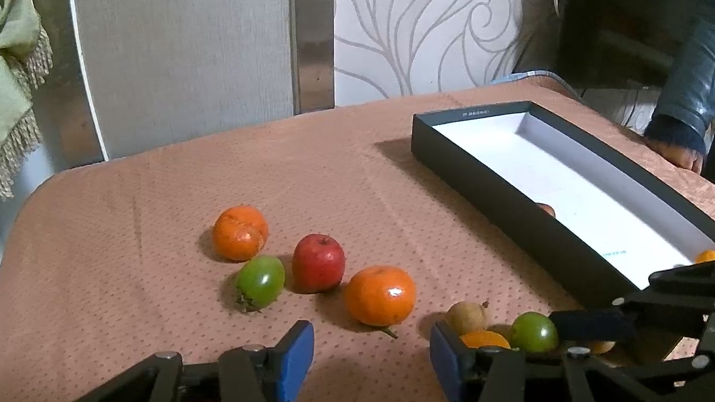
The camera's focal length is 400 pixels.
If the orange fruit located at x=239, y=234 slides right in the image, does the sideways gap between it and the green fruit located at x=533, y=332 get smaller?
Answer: Yes.
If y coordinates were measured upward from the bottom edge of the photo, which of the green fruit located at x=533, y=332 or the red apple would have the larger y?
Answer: The red apple.
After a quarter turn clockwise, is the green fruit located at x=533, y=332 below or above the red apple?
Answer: Below.
